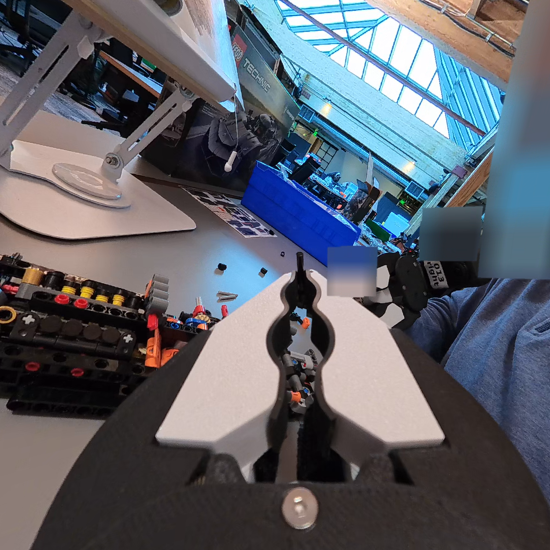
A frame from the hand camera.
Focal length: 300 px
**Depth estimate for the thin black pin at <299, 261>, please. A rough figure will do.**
The thin black pin at <299, 261> sits about 0.15 m away.

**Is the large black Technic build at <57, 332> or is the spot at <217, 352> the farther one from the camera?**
That would be the large black Technic build at <57, 332>.

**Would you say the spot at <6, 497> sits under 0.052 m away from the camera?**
no

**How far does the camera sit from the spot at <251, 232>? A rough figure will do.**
Looks like 0.58 m.

